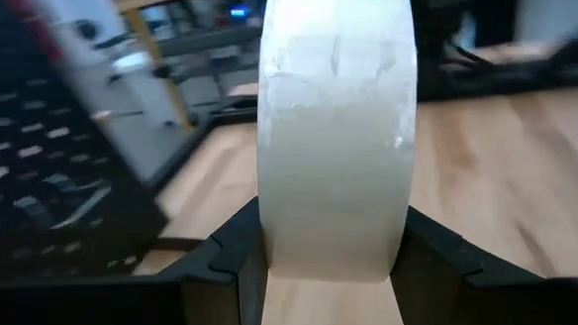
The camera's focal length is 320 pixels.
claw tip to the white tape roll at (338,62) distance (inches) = 2.1
